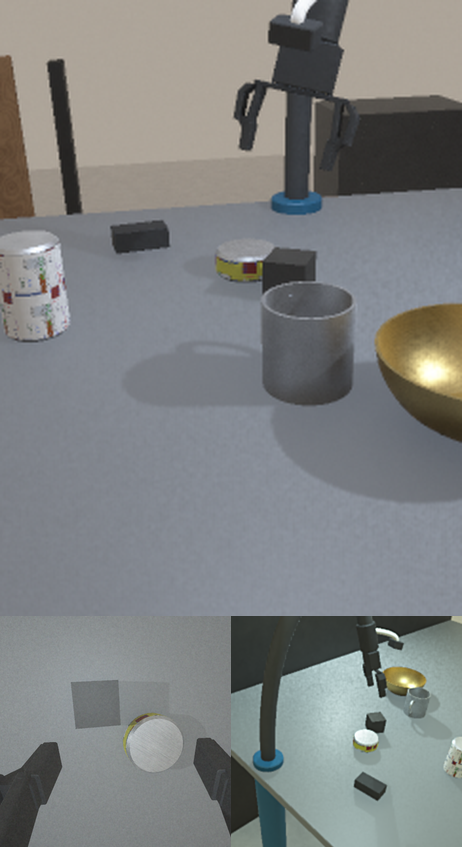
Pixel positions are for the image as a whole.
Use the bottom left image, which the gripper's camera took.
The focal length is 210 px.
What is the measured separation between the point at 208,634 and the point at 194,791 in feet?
0.815

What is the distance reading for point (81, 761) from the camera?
0.311 metres

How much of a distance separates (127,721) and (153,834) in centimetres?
20.6

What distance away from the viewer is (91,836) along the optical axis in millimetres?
341

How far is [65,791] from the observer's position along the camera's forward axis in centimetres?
31.8

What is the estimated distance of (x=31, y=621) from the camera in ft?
0.864

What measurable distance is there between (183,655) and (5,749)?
0.930 ft

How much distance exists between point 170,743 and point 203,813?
0.562ft

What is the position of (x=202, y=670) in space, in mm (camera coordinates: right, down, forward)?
(131, -92, 306)

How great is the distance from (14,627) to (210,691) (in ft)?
0.934

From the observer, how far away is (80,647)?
27.7 centimetres

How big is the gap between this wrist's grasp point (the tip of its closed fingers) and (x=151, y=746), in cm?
14.9

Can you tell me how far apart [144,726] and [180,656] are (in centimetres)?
11.9

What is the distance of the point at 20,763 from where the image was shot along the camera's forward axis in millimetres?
300

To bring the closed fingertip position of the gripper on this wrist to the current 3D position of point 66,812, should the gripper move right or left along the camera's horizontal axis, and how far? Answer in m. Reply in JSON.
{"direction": "left", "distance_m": 0.084}

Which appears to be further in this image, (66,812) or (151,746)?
(66,812)

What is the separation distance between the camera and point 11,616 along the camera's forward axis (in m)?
0.260

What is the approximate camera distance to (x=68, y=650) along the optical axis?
27.6 centimetres

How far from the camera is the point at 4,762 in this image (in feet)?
0.973

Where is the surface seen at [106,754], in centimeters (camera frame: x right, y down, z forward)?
(-1.3, 3.5, 31.5)

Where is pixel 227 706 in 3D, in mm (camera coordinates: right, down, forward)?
(179, -40, 324)
